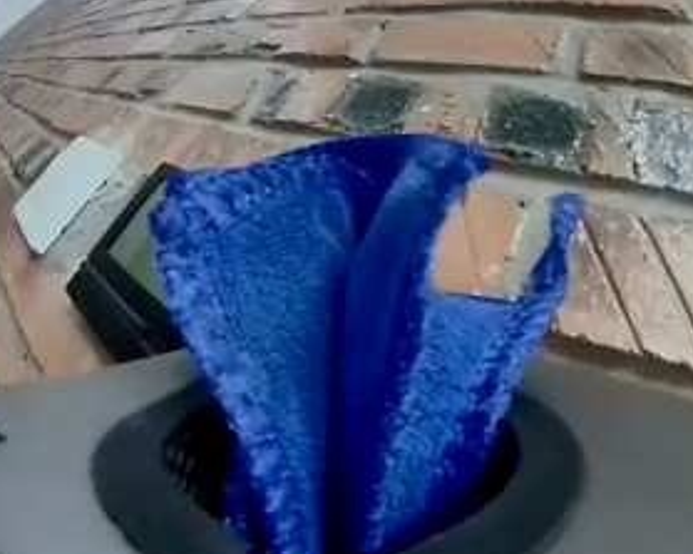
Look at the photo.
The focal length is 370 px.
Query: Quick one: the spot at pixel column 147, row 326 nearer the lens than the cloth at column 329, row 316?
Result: no
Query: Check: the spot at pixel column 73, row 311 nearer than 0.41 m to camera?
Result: yes
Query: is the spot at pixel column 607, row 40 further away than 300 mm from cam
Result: no
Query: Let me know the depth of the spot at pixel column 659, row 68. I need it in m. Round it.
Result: 0.12 m
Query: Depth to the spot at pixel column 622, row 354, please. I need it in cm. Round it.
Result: 10 cm
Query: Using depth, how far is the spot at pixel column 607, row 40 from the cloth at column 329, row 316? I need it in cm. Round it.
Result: 19 cm
